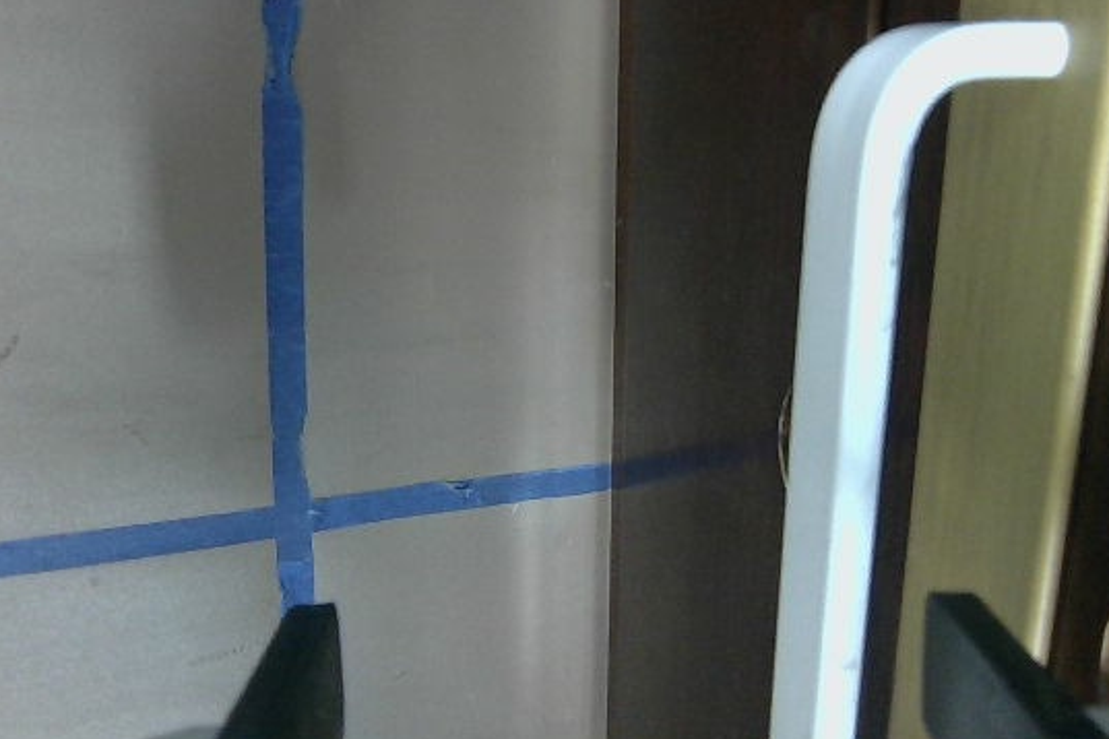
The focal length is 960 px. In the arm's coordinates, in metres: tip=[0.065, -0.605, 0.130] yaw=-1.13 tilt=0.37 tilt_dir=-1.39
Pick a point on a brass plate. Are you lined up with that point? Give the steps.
Brass plate: pixel (1010, 292)
Spot straight below the gripper: (438, 386)
Offset right in the picture ≈ 0.049 m
Offset up in the picture ≈ 0.057 m
Picture right, in the arm's axes = (cos(yaw), sin(yaw)) = (cos(-1.13), sin(-1.13)) = (0.427, -0.904)
Picture up, in the arm's axes = (-sin(yaw), cos(yaw)) = (0.904, 0.427)
Move = offset right × picture right + offset up × picture up = 0.049 × (0.427, -0.904) + 0.057 × (0.904, 0.427) = (0.072, -0.020) m
Target = tip + move = (0.065, -0.605) + (0.072, -0.020) = (0.137, -0.625) m
Distance to move = √(0.072² + (-0.020)²) = 0.075 m
Lined up (within 0.02 m)? 0.075 ≥ 0.02, so no
